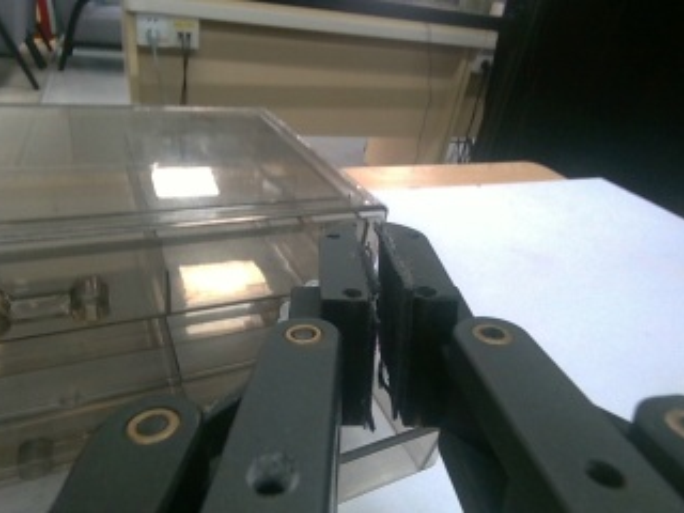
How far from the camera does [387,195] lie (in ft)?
1.484

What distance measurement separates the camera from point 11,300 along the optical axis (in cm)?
12.5

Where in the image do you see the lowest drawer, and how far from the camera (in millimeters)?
[41, 445], 159 millimeters

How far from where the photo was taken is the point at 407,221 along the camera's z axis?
0.410 meters

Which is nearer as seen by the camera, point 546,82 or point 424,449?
point 424,449

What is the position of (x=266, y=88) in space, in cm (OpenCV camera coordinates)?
(-22.4, -49.2, 134.9)

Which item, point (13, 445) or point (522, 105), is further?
point (522, 105)

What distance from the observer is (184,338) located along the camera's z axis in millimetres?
169

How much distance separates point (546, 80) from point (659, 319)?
3.409 ft

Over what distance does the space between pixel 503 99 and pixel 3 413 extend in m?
1.439

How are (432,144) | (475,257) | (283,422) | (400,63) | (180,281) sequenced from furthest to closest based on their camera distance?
(432,144), (400,63), (475,257), (180,281), (283,422)

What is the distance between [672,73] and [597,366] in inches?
34.73

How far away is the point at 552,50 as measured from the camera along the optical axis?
1181mm

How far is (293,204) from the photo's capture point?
16.7cm

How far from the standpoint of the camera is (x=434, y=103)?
1.587 m

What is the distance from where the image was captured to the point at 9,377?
0.149 m

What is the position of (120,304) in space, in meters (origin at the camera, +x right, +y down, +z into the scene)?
(-0.070, 0.015, 0.144)

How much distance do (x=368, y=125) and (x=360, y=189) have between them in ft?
4.649
